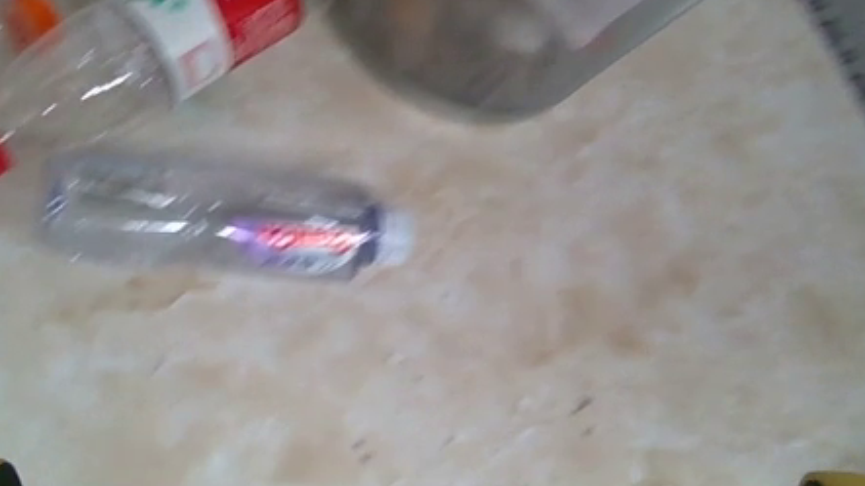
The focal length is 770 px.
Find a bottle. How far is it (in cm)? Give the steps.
Pixel: (116, 207)
Edge pixels: (46, 203), (412, 228)
Apparent size = √((412 - 46)² + (228 - 203)²) = 367 px
True size ≈ 18.8 cm
Depth = focal length · true size / apparent size = 770 · 18.8 / 367 = 39.4 cm
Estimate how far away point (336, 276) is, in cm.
43.0
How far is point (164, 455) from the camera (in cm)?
36.8
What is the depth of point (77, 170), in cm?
39.8
